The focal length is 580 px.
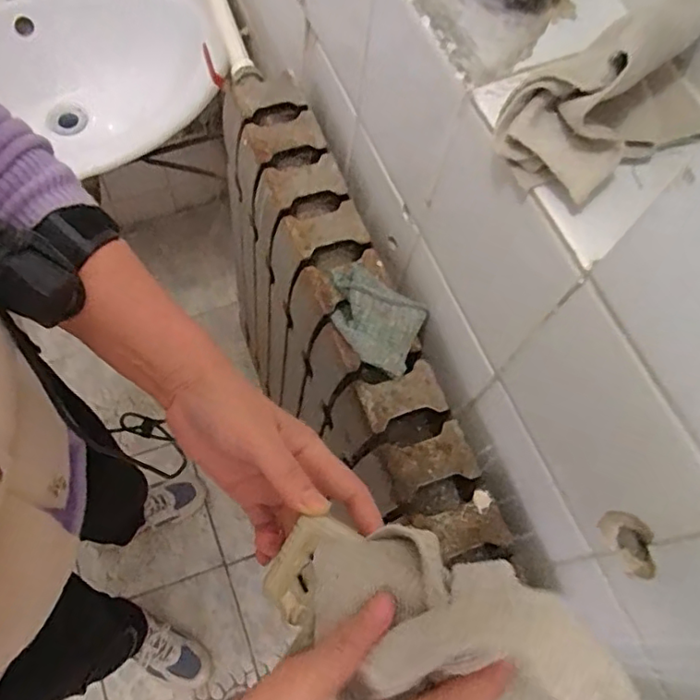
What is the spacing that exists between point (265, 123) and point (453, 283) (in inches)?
11.98

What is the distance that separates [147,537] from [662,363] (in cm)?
118.6

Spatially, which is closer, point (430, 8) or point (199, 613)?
point (430, 8)

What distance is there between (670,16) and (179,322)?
1.078ft

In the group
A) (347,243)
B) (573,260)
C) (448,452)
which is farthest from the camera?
(347,243)

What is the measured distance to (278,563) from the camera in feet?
0.979

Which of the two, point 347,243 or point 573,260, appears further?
point 347,243

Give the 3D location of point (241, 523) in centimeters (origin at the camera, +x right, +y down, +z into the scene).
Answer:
(-25.4, 40.4, 130.0)

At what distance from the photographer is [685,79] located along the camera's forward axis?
0.415 meters

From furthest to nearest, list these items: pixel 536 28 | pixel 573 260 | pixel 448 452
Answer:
pixel 448 452
pixel 536 28
pixel 573 260

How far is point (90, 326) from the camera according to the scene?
34.8cm

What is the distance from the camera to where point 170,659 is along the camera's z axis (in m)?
1.091

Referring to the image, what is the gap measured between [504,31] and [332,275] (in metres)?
0.237

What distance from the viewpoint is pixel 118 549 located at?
1229 mm

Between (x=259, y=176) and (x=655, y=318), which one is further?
(x=259, y=176)

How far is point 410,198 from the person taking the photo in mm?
559

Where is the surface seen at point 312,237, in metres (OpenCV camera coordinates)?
(-0.040, -0.112, 0.594)

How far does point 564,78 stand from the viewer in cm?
35.3

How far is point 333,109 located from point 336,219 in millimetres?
142

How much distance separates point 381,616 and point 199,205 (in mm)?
1598

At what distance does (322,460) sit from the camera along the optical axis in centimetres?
33.3

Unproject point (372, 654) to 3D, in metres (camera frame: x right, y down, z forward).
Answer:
(0.009, 0.127, 0.234)

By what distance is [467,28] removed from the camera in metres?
0.443
